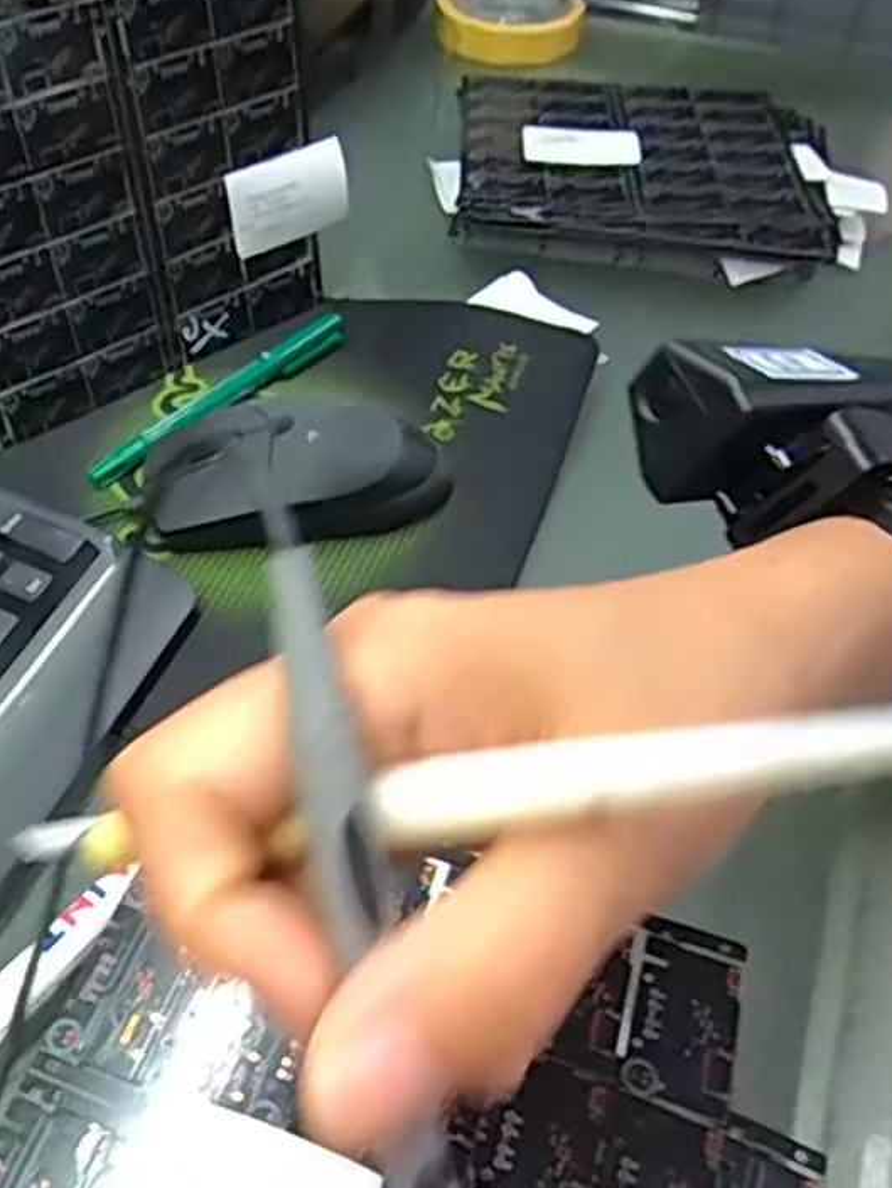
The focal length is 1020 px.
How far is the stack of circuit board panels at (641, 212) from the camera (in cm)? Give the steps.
Opposite edges: (458, 193), (840, 220)
True size ≈ 19.7 cm
Size in the image = sqrt((840 - 458)^2 + (220 - 193)^2) = 383 px
Depth = focal length * true size / size in the image = 1020 * 19.7 / 383 = 52.5 cm
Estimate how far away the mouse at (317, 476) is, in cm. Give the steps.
Opposite edges: (154, 513), (454, 482)
True size ≈ 10.9 cm
Size in the image = sqrt((454 - 154)^2 + (513 - 482)^2) = 302 px
Depth = focal length * true size / size in the image = 1020 * 10.9 / 302 = 36.8 cm
